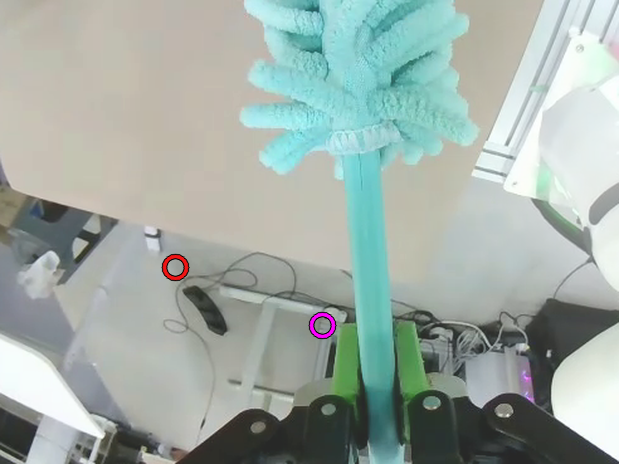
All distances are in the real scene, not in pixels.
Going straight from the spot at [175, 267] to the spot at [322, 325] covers 0.73 m.
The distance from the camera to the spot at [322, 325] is 2.04 m.
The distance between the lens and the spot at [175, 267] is 2.07 m.
